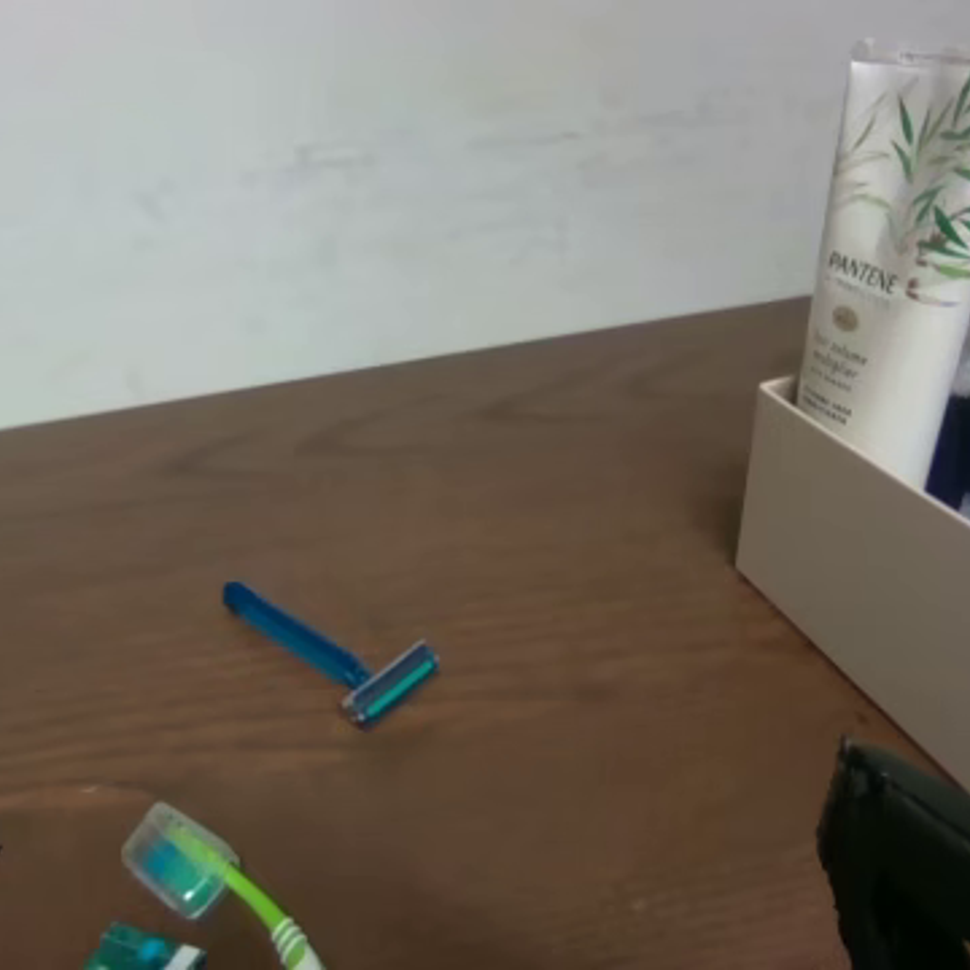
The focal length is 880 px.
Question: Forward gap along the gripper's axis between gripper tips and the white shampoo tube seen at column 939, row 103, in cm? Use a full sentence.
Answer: Along the gripper's pointing direction, the white shampoo tube seen at column 939, row 103 lies ahead of the fingertips by 21 cm.

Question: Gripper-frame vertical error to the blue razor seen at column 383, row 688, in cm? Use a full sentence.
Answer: The TCP, moving up or down in the gripper frame to center on the blue razor seen at column 383, row 688, needs to go 15 cm down.

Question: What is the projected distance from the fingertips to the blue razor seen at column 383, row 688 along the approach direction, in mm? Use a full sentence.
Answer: The blue razor seen at column 383, row 688 lies ahead of the gripper tips, along the gripper axis, by 198 mm.

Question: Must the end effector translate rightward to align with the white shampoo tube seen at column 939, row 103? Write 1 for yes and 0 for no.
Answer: 1

